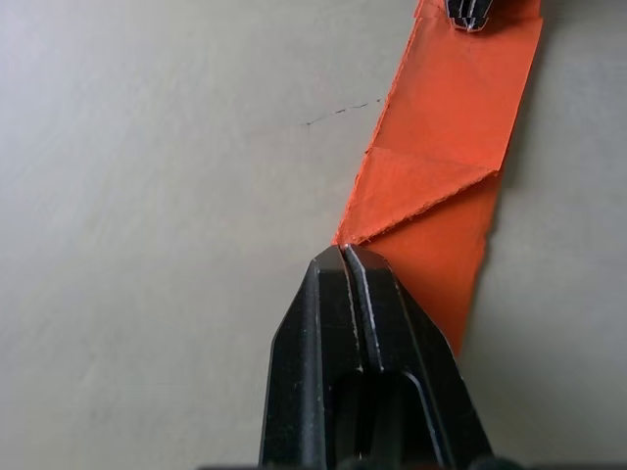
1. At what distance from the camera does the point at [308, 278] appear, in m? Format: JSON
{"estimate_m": 0.078}
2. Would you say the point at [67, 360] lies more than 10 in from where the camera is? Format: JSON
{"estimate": false}
